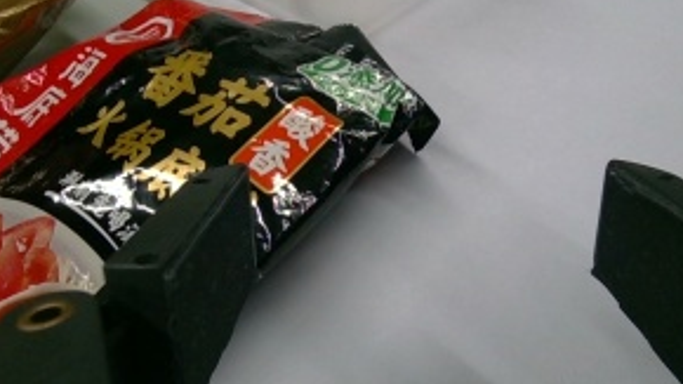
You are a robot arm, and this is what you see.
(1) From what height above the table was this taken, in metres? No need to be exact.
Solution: 0.14 meters
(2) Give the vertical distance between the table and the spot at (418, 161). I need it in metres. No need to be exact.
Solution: 0.00 meters
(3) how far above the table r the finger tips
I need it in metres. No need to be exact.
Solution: 0.05 meters
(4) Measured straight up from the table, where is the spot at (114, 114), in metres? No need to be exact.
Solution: 0.03 meters
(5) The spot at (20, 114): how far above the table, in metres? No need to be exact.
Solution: 0.03 meters
